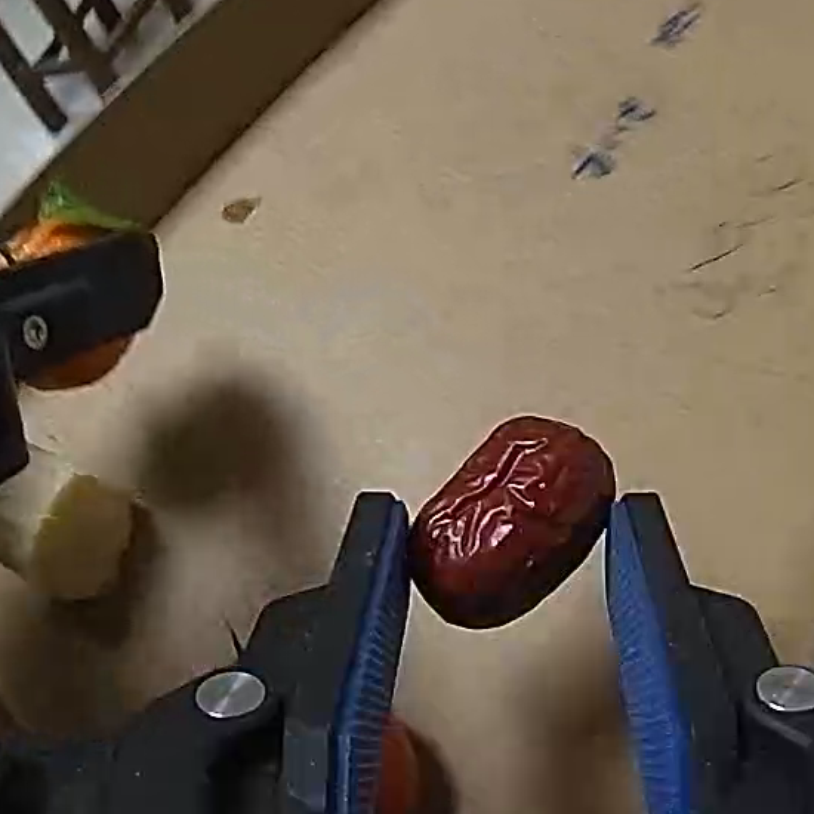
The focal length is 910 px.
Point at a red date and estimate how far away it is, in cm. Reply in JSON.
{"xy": [514, 520], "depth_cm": 11.4}
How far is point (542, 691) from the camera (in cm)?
15.0
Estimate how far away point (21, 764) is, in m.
0.066
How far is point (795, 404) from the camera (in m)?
0.171
